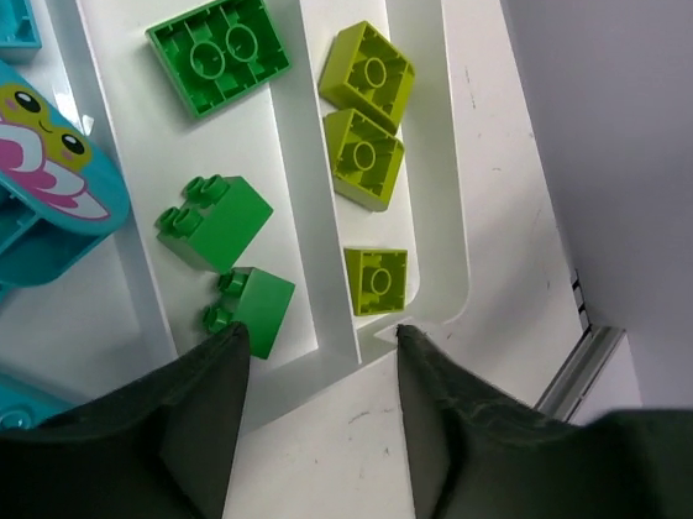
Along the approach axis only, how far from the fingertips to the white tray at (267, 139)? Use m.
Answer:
Around 0.102 meters forward.
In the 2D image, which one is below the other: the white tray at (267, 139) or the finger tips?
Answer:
In the 2D image, the finger tips are below the white tray at (267, 139).
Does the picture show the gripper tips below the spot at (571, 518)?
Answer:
No.
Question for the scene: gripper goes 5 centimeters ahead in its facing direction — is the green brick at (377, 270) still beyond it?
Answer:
yes
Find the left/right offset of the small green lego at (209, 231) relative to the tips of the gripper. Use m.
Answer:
0.040 meters to the left, roughly.
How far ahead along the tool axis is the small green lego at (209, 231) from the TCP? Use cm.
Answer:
Around 3.9 centimeters forward.
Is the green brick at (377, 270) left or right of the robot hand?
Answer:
Right.
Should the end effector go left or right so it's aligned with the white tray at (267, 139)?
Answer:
Hmm, left.
